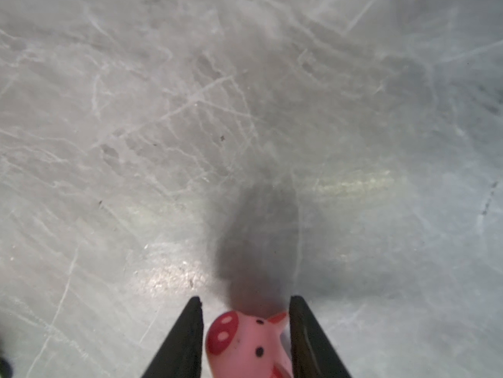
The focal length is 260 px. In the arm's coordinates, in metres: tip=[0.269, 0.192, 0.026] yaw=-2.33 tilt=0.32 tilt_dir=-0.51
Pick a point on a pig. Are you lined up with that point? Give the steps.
Pig: pixel (249, 354)
Going straight down, the gripper lands at: (248, 310)
Gap right in the picture ≈ 0.001 m
Gap up in the picture ≈ -0.008 m
Picture right, in the arm's axes = (cos(yaw), sin(yaw)) = (cos(-2.33), sin(-2.33)) = (-0.688, -0.725)
Picture up, in the arm's axes = (-sin(yaw), cos(yaw)) = (0.725, -0.688)
Move = gap right · picture right + gap up · picture up = 0.001 · (-0.688, -0.725) + (-0.008) · (0.725, -0.688) = (-0.006, 0.005) m
Target = tip + move = (0.269, 0.192) + (-0.006, 0.005) = (0.263, 0.197) m
Length of the move = √((-0.006)² + 0.005²) = 0.008 m
Lined up (within 0.02 m)? 0.008 < 0.02, so yes
